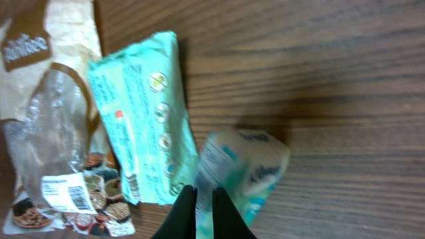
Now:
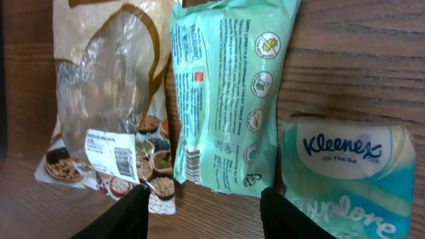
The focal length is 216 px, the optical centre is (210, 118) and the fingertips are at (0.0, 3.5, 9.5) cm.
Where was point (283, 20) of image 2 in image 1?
[164, 60]
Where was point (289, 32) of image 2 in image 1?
[174, 67]
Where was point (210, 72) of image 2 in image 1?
[126, 109]
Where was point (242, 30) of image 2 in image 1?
[137, 74]
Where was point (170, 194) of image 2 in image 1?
[126, 216]
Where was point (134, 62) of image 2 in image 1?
[69, 110]
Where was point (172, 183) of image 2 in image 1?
[126, 206]
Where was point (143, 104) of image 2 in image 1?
[84, 144]
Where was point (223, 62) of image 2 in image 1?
[132, 100]
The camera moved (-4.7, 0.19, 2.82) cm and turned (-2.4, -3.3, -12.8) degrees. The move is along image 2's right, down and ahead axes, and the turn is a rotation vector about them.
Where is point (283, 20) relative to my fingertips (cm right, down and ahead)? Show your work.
Match in image 1: (164, 60)
Lens distortion: small
Corrected for the turn = (164, 60) rotated by (2.4, 3.3, 12.8) degrees = (191, 43)
Disparity in x = 191 - 283 = -92 px
Pixels from centre = 191 - 210 = -19 px
Depth = (focal length * move right - pixels from centre * move ahead) / disparity = (216 * (-4.7) - (-19) * 2.82) / (-92) = (-1015.2 - (-53.58)) / (-92) = -961.62 / (-92) = 10.5 cm
Right of the camera = (x - centre x) * depth / focal length = (283 - 210) * 10.5 / 216 = 3.5 cm
Down from the camera = (y - centre y) * depth / focal length = (20 - 118) * 10.5 / 216 = -4.8 cm
From the fingertips = (right, down, depth) - fingertips = (3.5, -4.8, 10.5) - (0.0, 3.5, 9.5) = (3.5, -8.3, 1.0) cm
Between the fingers? no
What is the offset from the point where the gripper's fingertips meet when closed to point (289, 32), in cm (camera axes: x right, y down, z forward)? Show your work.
Match in image 1: (174, 67)
Lens distortion: small
Corrected for the turn = (174, 67) rotated by (2.4, 3.3, 12.8) degrees = (199, 52)
Disparity in x = 199 - 289 = -90 px
Pixels from centre = 199 - 210 = -11 px
Depth = (focal length * move right - pixels from centre * move ahead) / disparity = (216 * (-4.7) - (-11) * 2.82) / (-90) = (-1015.2 - (-31.02)) / (-90) = -984.18 / (-90) = 10.9 cm
Right of the camera = (x - centre x) * depth / focal length = (289 - 210) * 10.9 / 216 = 4.0 cm
Down from the camera = (y - centre y) * depth / focal length = (32 - 118) * 10.9 / 216 = -4.3 cm
From the fingertips = (right, down, depth) - fingertips = (4.0, -4.3, 10.9) - (0.0, 3.5, 9.5) = (4.0, -7.8, 1.4) cm
Between the fingers? no
